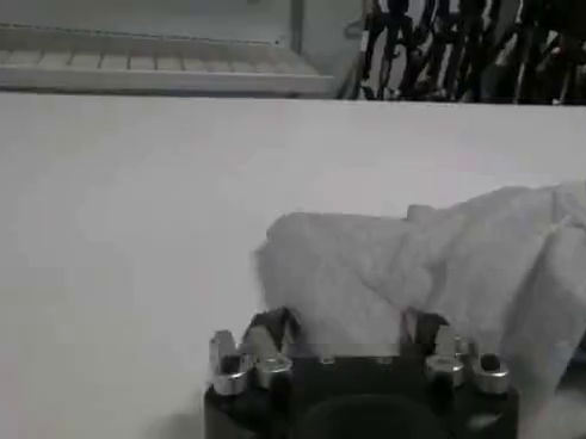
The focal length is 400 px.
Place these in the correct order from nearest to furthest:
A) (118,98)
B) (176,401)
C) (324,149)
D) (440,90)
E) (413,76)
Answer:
(176,401), (324,149), (118,98), (413,76), (440,90)

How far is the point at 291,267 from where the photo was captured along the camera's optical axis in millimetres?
266

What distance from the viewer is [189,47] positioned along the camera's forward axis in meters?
1.143

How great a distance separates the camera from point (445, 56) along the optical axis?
1.242 metres

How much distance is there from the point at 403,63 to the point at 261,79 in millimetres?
460

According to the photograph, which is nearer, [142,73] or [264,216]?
[264,216]

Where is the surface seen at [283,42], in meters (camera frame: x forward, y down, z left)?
(1.281, -0.571, 0.028)

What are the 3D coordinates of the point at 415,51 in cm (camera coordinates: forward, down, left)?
(107.5, -46.7, -34.4)

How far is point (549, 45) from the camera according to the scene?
131.9 cm

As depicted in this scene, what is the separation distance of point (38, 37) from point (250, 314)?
112.4 cm

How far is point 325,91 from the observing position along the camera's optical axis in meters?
1.015

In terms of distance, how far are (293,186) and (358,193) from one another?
6.4cm

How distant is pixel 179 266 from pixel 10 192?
172mm

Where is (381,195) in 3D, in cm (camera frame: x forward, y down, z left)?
(38.4, -2.4, -8.8)

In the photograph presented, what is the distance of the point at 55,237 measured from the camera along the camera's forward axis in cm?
29.2

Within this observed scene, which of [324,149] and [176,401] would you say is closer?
[176,401]

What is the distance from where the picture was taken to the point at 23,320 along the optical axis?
228 millimetres

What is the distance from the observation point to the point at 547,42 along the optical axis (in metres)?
1.341

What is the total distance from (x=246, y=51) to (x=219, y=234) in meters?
0.999

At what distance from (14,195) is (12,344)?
0.164 meters

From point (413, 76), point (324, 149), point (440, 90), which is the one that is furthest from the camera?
point (440, 90)

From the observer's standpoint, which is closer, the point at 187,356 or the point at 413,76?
the point at 187,356

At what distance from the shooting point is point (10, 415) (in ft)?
0.602
